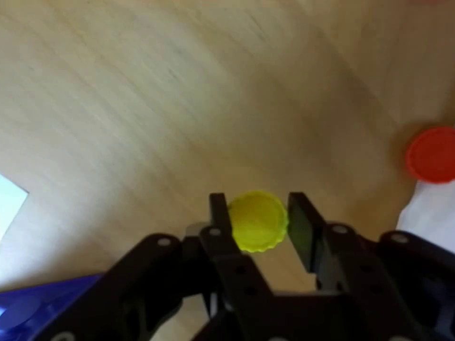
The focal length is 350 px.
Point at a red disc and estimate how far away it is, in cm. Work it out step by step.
Pixel: (441, 155)
Endpoints: (440, 126), (440, 183)
Apparent size = 183 − 126 = 57 px
True size ≈ 3.1 cm
Depth = focal length × true size / apparent size = 350 × 3.1 / 57 = 19.0 cm
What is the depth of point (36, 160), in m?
0.212
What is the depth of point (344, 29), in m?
0.174
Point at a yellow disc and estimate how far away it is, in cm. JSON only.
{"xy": [258, 223], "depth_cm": 16.1}
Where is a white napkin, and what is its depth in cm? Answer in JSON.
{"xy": [450, 213], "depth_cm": 20.3}
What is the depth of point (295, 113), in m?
0.190
